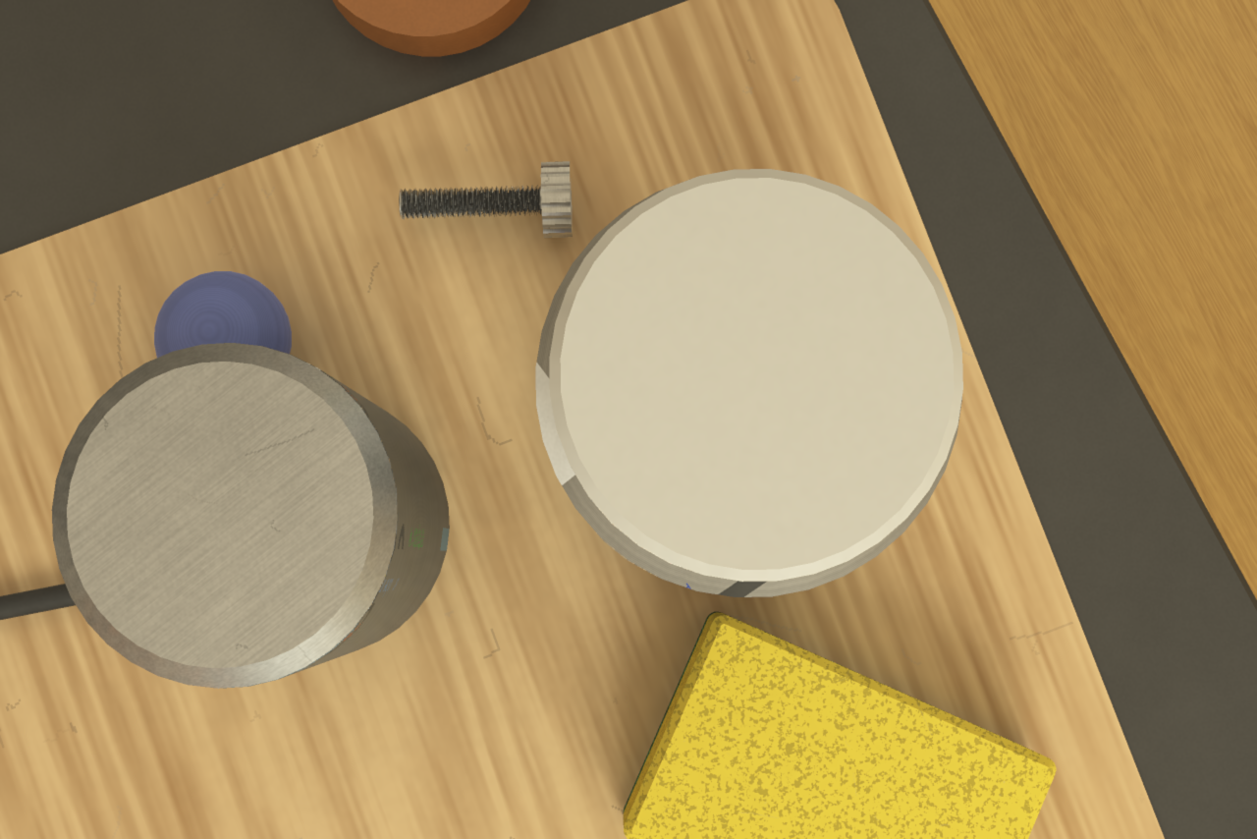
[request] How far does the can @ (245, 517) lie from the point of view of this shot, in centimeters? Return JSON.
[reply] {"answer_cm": 35.7}
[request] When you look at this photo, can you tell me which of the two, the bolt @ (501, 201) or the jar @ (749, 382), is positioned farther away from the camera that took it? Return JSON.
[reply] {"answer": "bolt"}
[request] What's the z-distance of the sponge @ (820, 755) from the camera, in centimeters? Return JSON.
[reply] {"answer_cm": 44.3}
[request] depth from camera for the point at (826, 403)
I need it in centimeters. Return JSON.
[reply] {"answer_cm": 32.9}
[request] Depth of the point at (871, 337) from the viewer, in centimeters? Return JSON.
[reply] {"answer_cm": 32.9}
